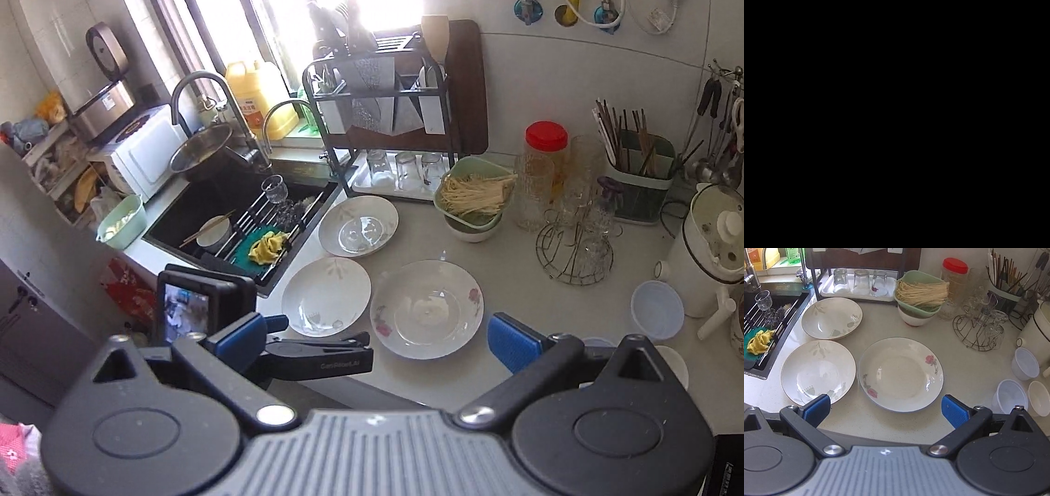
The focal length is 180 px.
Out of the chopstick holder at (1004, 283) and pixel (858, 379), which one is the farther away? chopstick holder at (1004, 283)
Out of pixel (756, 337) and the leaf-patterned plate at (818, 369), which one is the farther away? pixel (756, 337)
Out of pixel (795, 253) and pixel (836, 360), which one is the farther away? pixel (795, 253)
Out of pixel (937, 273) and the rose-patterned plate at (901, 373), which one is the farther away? pixel (937, 273)
